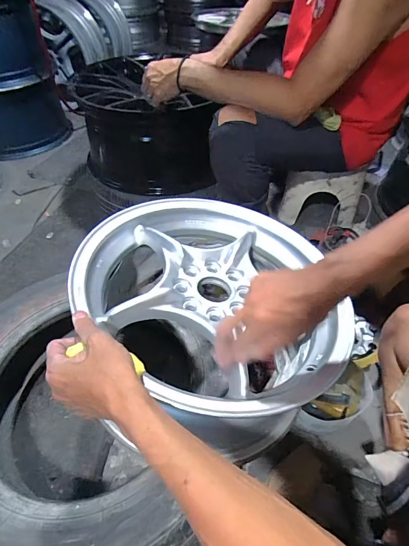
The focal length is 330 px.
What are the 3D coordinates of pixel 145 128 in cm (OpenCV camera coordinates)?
(-14.9, -36.7, 84.0)

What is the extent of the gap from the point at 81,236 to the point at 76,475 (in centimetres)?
69.0

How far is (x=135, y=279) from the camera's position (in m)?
0.622

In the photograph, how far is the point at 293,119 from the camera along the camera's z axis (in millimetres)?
689

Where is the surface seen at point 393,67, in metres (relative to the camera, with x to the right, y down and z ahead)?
(0.397, -0.431, 0.694)

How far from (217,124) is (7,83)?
2.925 feet

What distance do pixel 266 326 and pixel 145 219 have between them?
320 mm

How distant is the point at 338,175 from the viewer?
956 mm

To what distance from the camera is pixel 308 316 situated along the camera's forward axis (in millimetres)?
362

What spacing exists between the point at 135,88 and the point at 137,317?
0.813 metres

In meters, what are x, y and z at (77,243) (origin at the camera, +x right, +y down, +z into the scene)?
(-0.402, -0.094, 1.043)

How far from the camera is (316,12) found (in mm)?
677

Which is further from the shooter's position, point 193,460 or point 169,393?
point 169,393

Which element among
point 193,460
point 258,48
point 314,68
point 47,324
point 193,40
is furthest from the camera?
point 193,40

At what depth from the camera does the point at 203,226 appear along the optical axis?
0.634 meters

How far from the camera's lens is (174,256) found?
52.6 cm

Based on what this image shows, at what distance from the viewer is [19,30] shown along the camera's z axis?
102.0 centimetres

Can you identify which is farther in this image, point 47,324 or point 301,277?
point 47,324

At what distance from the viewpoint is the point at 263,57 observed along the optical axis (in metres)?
0.979

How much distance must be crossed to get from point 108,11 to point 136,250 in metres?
1.539

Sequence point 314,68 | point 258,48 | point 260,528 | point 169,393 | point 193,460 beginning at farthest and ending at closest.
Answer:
point 258,48 > point 314,68 > point 169,393 > point 193,460 > point 260,528

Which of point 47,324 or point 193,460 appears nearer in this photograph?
point 193,460

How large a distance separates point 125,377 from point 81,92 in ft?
2.656
